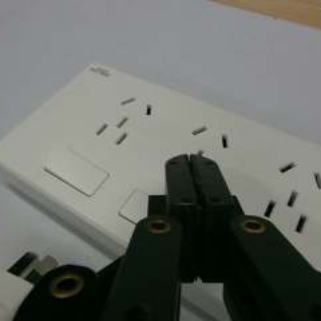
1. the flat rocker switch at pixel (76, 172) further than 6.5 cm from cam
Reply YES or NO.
YES.
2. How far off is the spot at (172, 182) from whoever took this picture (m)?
Around 0.086 m.
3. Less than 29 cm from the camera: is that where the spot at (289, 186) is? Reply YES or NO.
YES.
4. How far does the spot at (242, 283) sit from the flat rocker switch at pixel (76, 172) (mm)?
About 90 mm apart.
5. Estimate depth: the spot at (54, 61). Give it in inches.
Close to 9.0 in.
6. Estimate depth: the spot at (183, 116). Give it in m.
0.149 m, roughly.
